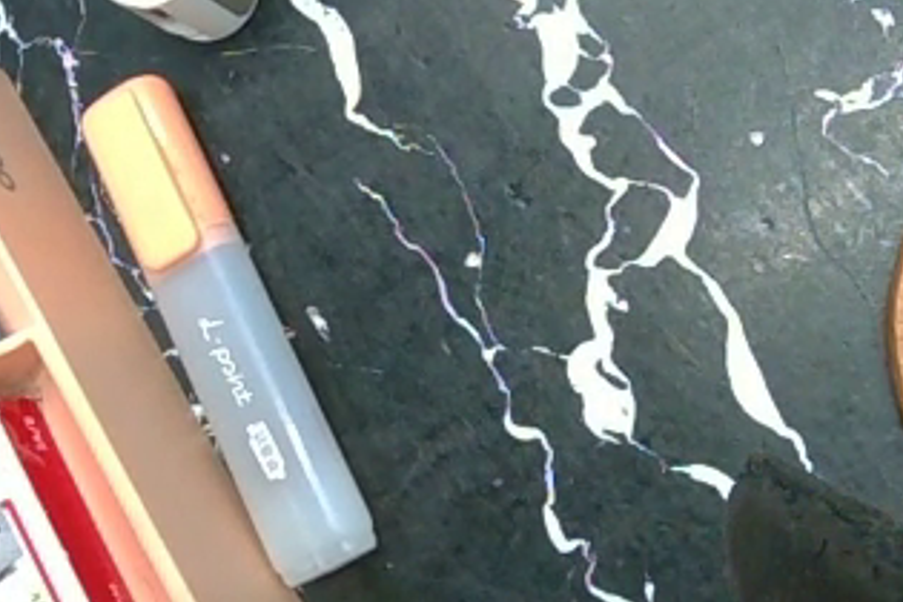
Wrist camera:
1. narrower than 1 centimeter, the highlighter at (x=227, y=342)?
No.
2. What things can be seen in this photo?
There is a highlighter with an orange cap, a peach organizer with red and white items in it, part of a shiny round object, a brown curved edge and a dark shape, all on or over a black surface with white veins.
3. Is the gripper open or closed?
It can't be told from this photo, because not enough of the gripper is clearly in view.
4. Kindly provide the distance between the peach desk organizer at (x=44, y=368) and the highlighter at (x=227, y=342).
3.9 centimeters.
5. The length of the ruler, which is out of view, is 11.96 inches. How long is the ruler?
The ruler is 11.96 inches long.
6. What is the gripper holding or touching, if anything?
Nothing that can be seen
